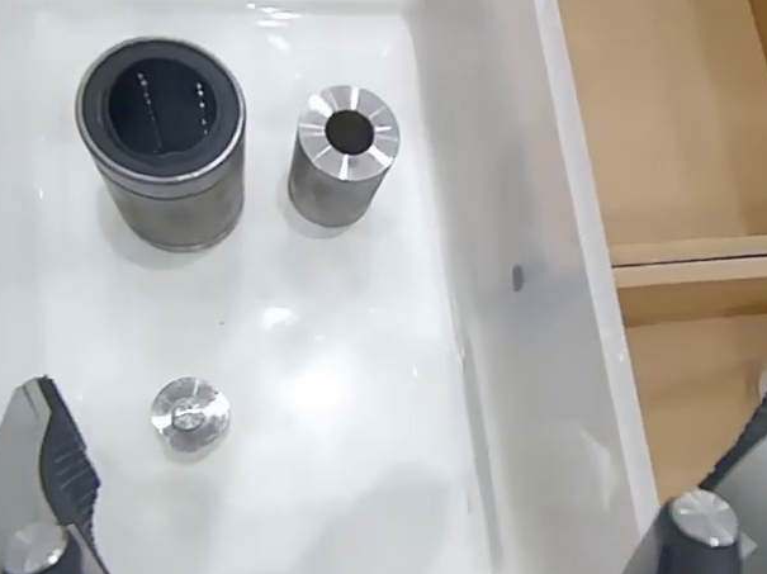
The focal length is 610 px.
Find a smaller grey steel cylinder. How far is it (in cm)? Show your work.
Position in the image: (346, 142)
Endpoints: (295, 148), (391, 165)
Span in pixels = √((391 − 295)² + (165 − 148)²) = 97 px
Real span ≈ 3.5 cm
Distance from the camera = focal length × real span ÷ span in pixels = 610 × 3.5 ÷ 97 = 22.0 cm
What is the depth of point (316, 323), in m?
0.261
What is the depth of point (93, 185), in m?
0.249
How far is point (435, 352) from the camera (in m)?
0.270
